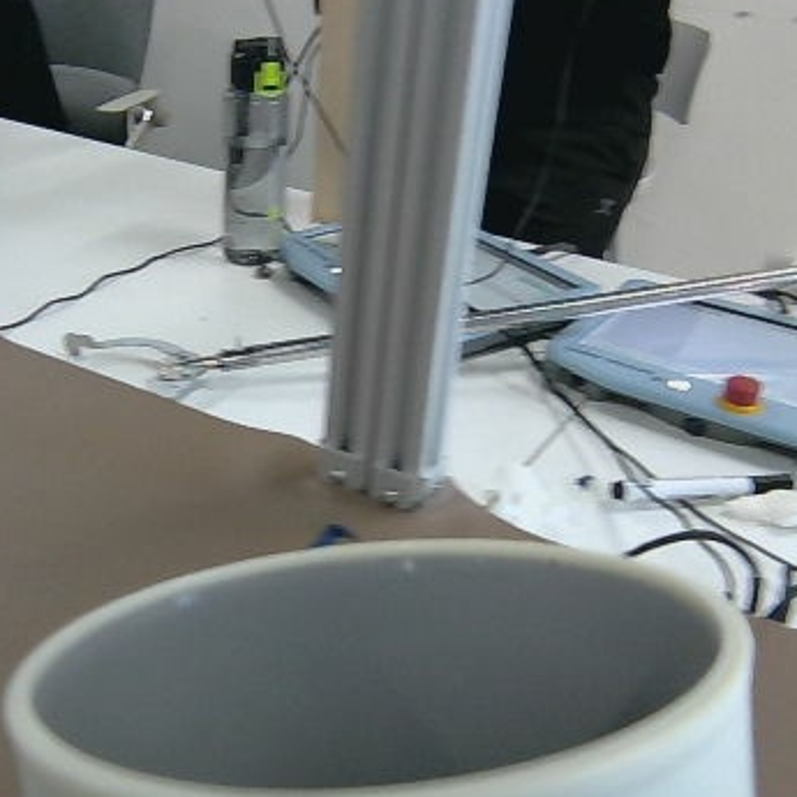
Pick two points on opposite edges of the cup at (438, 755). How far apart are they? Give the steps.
Actual size: about 7.9 cm
Opposite edges: (17, 755), (751, 755)
Size in the image = 751 - 17 = 734 px
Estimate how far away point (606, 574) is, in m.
0.14
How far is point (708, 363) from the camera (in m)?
0.92
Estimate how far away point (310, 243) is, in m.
1.14
